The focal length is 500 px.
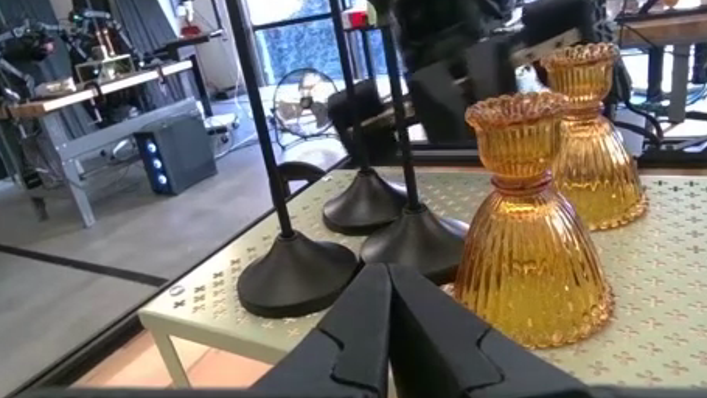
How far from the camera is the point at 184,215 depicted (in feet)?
11.559

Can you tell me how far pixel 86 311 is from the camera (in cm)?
248.9

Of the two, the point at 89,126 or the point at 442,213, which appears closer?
the point at 442,213

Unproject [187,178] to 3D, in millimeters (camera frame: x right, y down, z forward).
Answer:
(-1355, -170, 4069)

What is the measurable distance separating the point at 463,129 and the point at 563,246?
0.461 feet

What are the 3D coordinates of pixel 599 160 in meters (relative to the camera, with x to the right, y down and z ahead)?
(0.139, -0.022, 0.287)

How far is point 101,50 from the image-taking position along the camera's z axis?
12.860 ft

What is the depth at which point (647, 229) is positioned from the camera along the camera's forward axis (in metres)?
0.287

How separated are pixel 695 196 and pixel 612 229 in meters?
0.066

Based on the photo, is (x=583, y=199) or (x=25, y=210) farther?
(x=25, y=210)

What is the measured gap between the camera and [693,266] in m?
0.250

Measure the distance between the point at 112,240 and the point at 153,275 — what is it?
2.525 ft

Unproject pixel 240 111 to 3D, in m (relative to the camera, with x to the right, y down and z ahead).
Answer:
(-1.289, -0.994, 5.691)

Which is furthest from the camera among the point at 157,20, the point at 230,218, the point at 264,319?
the point at 157,20

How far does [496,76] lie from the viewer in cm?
35.4

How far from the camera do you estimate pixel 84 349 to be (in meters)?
0.488

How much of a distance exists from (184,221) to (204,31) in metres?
2.944

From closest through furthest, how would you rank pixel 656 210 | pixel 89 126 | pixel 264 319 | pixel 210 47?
pixel 264 319
pixel 656 210
pixel 89 126
pixel 210 47

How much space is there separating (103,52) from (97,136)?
2.356 ft

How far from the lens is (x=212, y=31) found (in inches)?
219.09

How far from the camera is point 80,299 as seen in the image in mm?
2624

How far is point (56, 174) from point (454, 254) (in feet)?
13.227
